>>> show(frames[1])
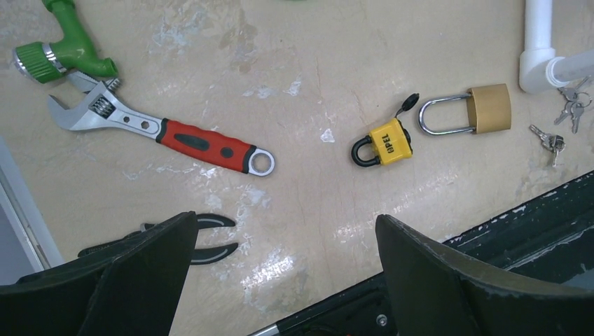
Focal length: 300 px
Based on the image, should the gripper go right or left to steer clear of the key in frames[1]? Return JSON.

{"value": "left"}

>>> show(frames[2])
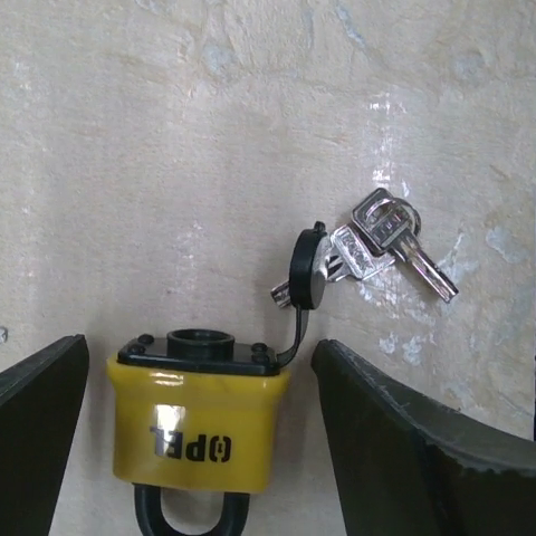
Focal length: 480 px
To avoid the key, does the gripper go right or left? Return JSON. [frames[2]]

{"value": "left"}

